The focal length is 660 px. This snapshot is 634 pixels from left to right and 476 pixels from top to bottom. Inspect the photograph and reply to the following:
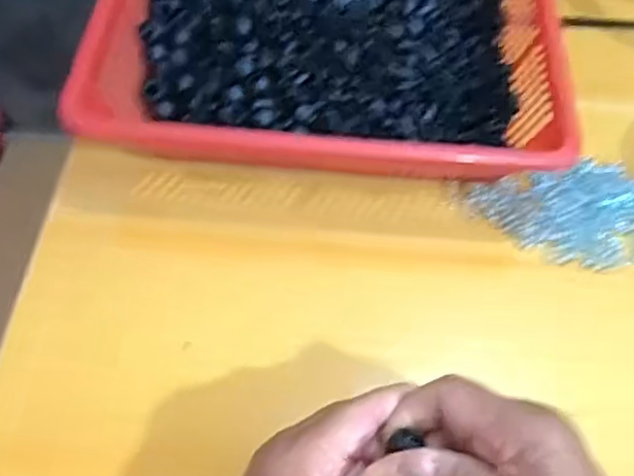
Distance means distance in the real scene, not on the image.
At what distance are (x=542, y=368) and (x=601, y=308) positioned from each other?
0.190 ft

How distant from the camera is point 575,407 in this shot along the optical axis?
45.4 centimetres

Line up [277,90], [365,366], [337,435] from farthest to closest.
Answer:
1. [277,90]
2. [365,366]
3. [337,435]

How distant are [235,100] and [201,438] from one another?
0.214 meters

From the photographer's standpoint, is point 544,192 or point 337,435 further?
point 544,192

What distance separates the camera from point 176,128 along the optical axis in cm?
43.0

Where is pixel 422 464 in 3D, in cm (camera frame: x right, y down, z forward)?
(4.5, 9.5, 28.7)

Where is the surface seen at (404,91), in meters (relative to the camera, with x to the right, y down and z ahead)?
(0.061, -0.101, 0.450)

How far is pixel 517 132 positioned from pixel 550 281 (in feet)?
0.381

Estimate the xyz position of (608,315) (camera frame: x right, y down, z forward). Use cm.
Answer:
(19.9, 5.3, 45.2)

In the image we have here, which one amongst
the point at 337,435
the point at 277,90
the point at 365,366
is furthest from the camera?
the point at 277,90

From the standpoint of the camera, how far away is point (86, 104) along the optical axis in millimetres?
390

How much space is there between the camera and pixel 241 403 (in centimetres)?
38.3

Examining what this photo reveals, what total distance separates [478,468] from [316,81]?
269 mm

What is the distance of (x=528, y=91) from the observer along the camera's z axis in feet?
1.397

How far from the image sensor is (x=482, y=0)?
0.482 meters

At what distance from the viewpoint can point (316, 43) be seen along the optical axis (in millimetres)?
458

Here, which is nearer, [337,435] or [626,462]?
[337,435]

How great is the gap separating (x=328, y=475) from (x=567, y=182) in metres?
0.253

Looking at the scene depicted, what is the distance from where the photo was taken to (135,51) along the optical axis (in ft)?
1.458

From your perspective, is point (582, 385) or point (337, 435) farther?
point (582, 385)

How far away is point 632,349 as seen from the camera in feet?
1.453

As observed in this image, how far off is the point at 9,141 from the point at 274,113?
0.726 m
